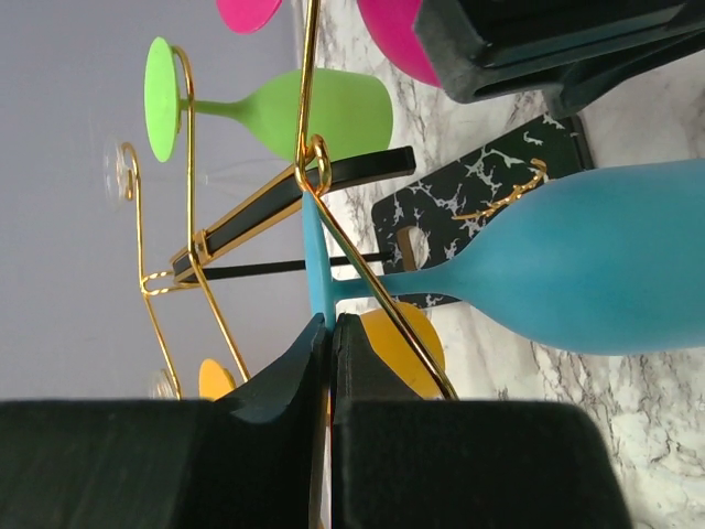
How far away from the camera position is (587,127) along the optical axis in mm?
348

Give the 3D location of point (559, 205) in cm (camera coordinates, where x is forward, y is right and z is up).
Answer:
(15.8, 7.4, 2.4)

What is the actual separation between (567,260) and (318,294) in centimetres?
8.6

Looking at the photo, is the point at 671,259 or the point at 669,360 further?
the point at 669,360

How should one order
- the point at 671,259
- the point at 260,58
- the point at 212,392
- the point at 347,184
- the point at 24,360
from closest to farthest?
the point at 671,259
the point at 347,184
the point at 212,392
the point at 24,360
the point at 260,58

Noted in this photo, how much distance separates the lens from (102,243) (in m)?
0.545

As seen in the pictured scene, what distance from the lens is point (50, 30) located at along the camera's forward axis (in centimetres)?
50.6

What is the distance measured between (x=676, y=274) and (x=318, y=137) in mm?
133

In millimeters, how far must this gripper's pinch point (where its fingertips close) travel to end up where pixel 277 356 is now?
570

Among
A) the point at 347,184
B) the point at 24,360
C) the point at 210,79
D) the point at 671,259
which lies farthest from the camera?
the point at 210,79

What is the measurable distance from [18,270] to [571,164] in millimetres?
589

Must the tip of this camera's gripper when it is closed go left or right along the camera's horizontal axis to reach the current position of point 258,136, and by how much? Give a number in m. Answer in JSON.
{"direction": "left", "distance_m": 0.065}

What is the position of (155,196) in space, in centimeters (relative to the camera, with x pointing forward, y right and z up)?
(58.1, -27.1, 9.9)

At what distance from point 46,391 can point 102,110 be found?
35.2 cm

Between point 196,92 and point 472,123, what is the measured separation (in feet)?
1.308

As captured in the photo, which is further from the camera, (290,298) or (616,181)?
(290,298)

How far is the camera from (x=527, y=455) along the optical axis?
0.101 ft

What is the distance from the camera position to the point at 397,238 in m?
0.516

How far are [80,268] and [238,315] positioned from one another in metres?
0.216

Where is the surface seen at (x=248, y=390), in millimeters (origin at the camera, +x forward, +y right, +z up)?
(82, -21, -23)

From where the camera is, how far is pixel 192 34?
60.2 centimetres

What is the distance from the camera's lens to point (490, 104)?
0.418 metres

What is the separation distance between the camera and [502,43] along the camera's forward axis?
0.244ft

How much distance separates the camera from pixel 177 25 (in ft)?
1.939

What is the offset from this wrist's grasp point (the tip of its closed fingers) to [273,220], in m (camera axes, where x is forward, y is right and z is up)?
(0.056, -0.032, 0.042)

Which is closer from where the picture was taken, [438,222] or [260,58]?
[438,222]

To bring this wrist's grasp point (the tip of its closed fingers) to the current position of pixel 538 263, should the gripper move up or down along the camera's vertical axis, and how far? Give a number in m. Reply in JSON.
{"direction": "up", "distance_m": 0.021}
